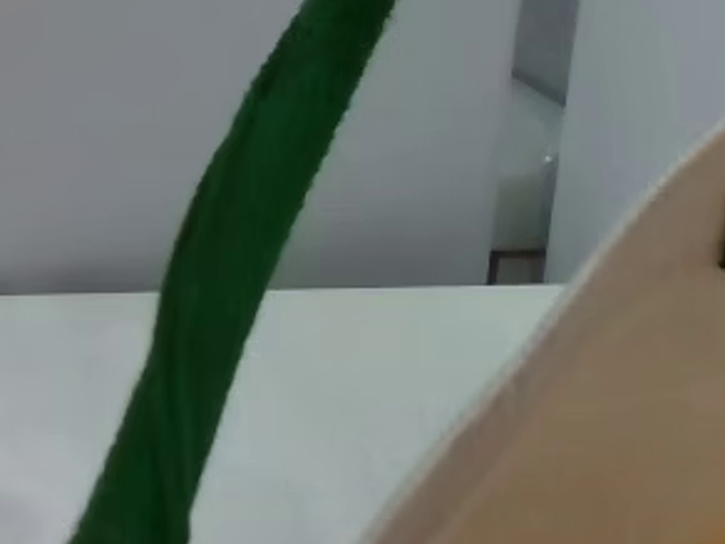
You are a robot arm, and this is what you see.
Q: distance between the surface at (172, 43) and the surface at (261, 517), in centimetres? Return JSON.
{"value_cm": 35.9}
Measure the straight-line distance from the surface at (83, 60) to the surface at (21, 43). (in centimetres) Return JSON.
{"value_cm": 3.8}
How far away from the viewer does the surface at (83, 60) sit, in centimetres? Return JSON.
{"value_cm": 87.3}
